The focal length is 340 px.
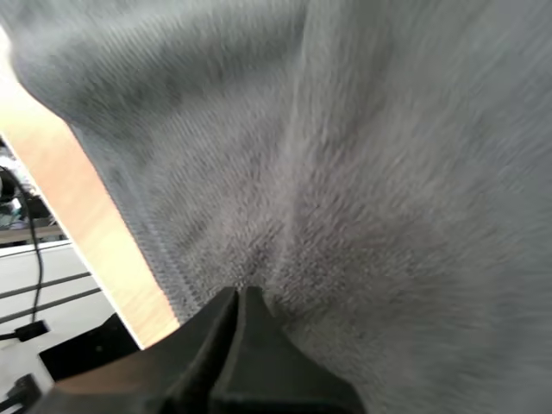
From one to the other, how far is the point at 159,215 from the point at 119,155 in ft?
0.11

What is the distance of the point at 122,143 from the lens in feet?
0.45

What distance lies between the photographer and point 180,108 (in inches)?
5.06

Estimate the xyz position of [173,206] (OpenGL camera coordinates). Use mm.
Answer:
(-41, 1, -129)

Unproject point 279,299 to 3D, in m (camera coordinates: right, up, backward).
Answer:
(0.000, -0.032, -0.118)

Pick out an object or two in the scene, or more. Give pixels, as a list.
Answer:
- towel [362,172]

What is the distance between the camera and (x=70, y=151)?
150mm

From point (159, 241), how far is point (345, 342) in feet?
0.26

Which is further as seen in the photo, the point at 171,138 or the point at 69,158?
the point at 69,158

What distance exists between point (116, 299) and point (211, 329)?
0.09 m

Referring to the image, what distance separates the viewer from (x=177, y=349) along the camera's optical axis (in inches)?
2.74

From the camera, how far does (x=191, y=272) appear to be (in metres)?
0.13

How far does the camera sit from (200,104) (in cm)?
12.6

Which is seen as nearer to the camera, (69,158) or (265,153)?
(265,153)

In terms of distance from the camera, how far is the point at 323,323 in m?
0.12

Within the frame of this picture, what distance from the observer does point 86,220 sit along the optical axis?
0.15m

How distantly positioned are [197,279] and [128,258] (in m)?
0.04

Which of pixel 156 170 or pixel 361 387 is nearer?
pixel 361 387
